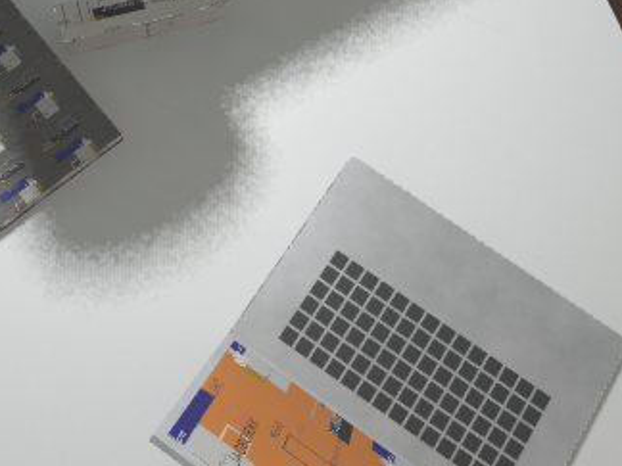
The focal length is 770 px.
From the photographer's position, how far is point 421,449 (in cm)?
80.4

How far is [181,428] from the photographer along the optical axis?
2.030ft

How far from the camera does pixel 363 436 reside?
0.786 meters

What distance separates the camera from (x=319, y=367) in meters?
0.805

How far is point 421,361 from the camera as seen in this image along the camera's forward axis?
81.8 cm

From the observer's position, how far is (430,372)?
81.7cm

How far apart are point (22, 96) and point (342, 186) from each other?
361mm

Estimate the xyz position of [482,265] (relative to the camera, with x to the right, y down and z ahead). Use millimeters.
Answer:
(183, 34, 845)

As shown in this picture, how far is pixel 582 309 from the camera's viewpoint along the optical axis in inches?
33.48

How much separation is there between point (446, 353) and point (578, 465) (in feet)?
0.564

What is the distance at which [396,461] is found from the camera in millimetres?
783

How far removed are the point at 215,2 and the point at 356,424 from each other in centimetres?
47.1

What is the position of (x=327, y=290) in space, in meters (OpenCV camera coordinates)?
(0.017, 0.059, 0.820)

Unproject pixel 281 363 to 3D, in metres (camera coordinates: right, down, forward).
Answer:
(-0.031, 0.131, 0.802)

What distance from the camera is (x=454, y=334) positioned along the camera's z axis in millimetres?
827
